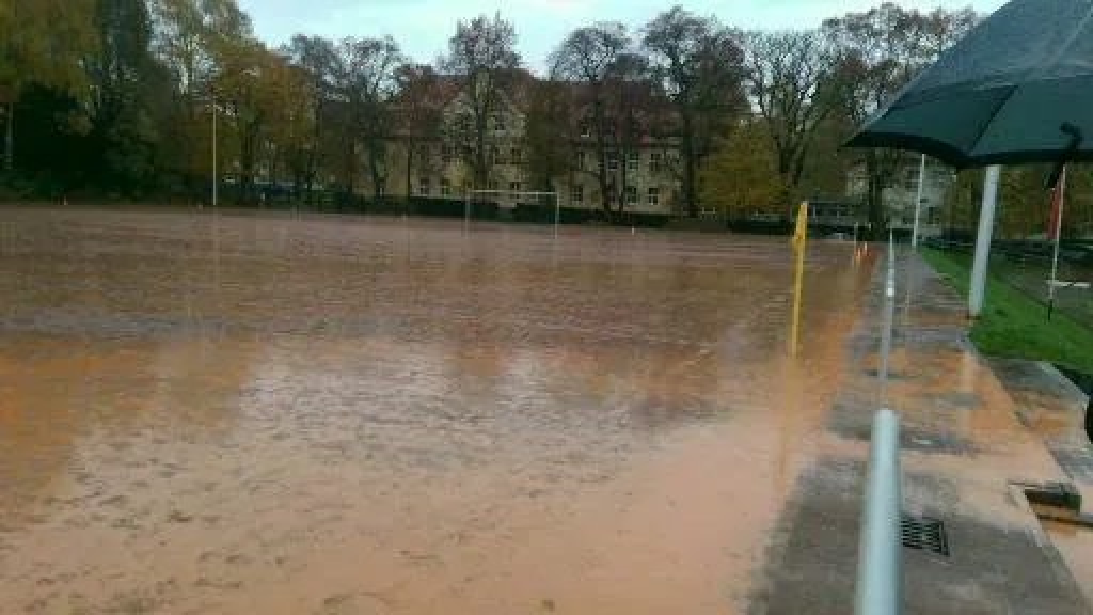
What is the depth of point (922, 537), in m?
5.100
